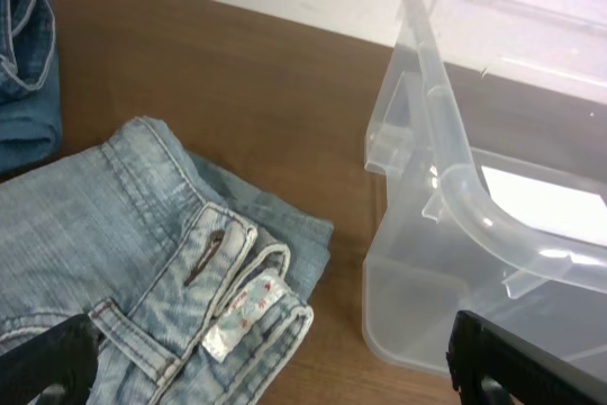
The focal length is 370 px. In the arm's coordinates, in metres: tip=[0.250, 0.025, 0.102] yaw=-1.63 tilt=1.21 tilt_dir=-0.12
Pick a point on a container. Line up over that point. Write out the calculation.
Container: pixel (504, 240)
Where the gripper would land: below the picture
Error right in the picture ≈ 0.070 m
Error up in the picture ≈ 0.027 m
Picture right, in the arm's axes = (cos(yaw), sin(yaw)) = (cos(-1.63), sin(-1.63)) = (-0.059, -0.998)
Picture up, in the arm's axes = (-sin(yaw), cos(yaw)) = (0.998, -0.059)
Move = error right × picture right + error up × picture up = 0.070 × (-0.059, -0.998) + 0.027 × (0.998, -0.059) = (0.023, -0.071) m
Target = tip + move = (0.250, 0.025) + (0.023, -0.071) = (0.273, -0.046) m
Length of the move = √(0.023² + (-0.071)²) = 0.075 m
Lined up before the move (within 0.02 m)? 0.075 ≥ 0.02, so no
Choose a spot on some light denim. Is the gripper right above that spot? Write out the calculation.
Light denim: pixel (79, 241)
Where the gripper would land: below the picture
Error right in the picture ≈ -0.091 m
Error up in the picture ≈ 0.074 m
Picture right, in the arm's axes = (cos(yaw), sin(yaw)) = (cos(-1.63), sin(-1.63)) = (-0.059, -0.998)
Picture up, in the arm's axes = (-sin(yaw), cos(yaw)) = (0.998, -0.059)
Move = error right × picture right + error up × picture up = -0.091 × (-0.059, -0.998) + 0.074 × (0.998, -0.059) = (0.079, 0.086) m
Target = tip + move = (0.250, 0.025) + (0.079, 0.086) = (0.329, 0.111) m
Length of the move = √(0.079² + 0.086²) = 0.117 m
Lined up (within 0.02 m)? 0.117 ≥ 0.02, so no
